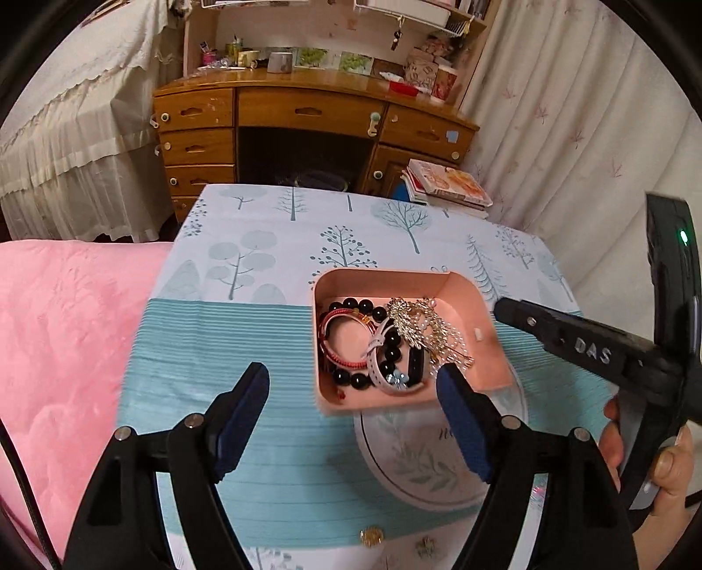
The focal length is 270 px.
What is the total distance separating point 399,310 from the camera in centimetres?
25.4

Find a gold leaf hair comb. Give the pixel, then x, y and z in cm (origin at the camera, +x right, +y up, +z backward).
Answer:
(413,318), at (6.4, -2.1, -26.7)

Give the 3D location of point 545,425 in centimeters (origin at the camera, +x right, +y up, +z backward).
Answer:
(23.8, -15.6, -23.5)

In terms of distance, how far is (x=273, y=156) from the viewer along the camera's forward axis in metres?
1.112

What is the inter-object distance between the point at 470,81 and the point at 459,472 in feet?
4.133

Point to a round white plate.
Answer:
[421, 474]

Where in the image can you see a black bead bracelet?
(351, 303)

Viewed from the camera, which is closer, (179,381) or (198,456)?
(198,456)

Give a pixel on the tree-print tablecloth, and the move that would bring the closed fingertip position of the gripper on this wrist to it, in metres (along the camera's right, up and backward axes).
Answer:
(272, 246), offset (-0.091, 0.096, -0.179)

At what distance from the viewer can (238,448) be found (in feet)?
0.250

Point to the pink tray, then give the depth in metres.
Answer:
[492,351], 0.240 metres

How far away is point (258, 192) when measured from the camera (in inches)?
14.33

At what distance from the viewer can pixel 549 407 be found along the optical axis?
25.1cm

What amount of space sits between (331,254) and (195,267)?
16.1 cm

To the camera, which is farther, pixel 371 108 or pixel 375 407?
pixel 371 108

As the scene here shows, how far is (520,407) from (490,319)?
0.117 m

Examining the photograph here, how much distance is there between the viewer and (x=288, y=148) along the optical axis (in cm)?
108.6

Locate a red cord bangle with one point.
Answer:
(327, 333)

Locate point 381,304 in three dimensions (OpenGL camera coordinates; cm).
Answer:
(3.4, -0.8, -28.6)

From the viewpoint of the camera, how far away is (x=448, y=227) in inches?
15.85

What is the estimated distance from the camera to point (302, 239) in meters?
0.324

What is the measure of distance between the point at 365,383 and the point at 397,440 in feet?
0.198

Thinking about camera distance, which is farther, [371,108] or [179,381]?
[371,108]
